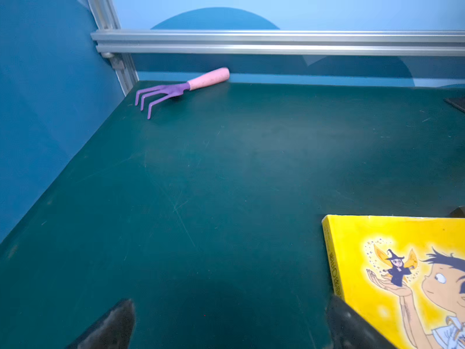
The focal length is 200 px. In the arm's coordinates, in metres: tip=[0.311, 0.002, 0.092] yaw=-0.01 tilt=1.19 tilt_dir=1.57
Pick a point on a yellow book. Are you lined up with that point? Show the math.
Yellow book: pixel (422, 272)
Where the gripper would land if it went straight down: (232, 319)
Gap right in the image ≈ 0.160 m
Gap up in the image ≈ 0.029 m
Image right, in the arm's axes = (cos(yaw), sin(yaw)) = (cos(-0.01), sin(-0.01)) = (1.000, -0.010)
Image up, in the arm's axes = (-sin(yaw), cos(yaw)) = (0.010, 1.000)
Move = gap right * image right + gap up * image up = 0.160 * (1.000, -0.010) + 0.029 * (0.010, 1.000) = (0.160, 0.027) m
Goal = tip + move = (0.311, 0.002) + (0.160, 0.027) = (0.471, 0.029) m
Distance to move = sqrt(0.160^2 + 0.027^2) = 0.162 m
Lined up (within 0.02 m)? 0.162 >= 0.02, so no
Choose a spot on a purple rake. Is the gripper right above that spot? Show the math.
Purple rake: pixel (177, 89)
Where the gripper would land if it went straight down: (232, 319)
Gap right in the image ≈ -0.102 m
Gap up in the image ≈ 0.339 m
Image right, in the arm's axes = (cos(yaw), sin(yaw)) = (cos(-0.01), sin(-0.01)) = (1.000, -0.010)
Image up, in the arm's axes = (-sin(yaw), cos(yaw)) = (0.010, 1.000)
Move = gap right * image right + gap up * image up = -0.102 * (1.000, -0.010) + 0.339 * (0.010, 1.000) = (-0.099, 0.340) m
Goal = tip + move = (0.311, 0.002) + (-0.099, 0.340) = (0.212, 0.342) m
Distance to move = sqrt((-0.099)^2 + 0.340^2) = 0.354 m
Lined up (within 0.02 m)? 0.354 >= 0.02, so no
